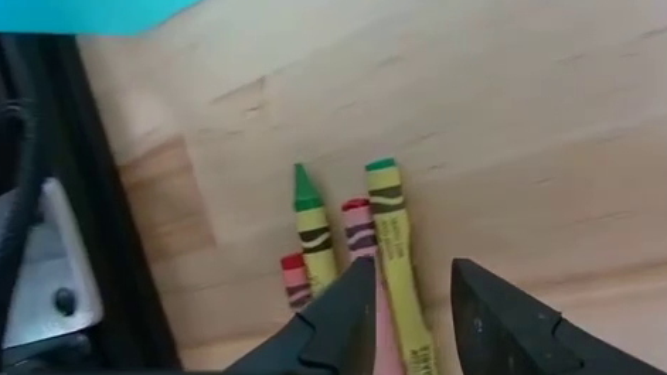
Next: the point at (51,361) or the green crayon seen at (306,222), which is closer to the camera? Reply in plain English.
It looks like the green crayon seen at (306,222) is nearer.

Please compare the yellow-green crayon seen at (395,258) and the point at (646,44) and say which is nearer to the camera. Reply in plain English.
The point at (646,44), by the look of it.

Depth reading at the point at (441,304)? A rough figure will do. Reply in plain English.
Roughly 5 inches.

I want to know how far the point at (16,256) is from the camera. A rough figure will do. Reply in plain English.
Its depth is about 5 inches.

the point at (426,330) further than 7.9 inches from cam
no

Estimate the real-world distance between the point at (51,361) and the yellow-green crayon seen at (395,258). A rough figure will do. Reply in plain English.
My estimate is 5 inches.

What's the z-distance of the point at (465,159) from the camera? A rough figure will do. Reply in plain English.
The depth is 4 inches.

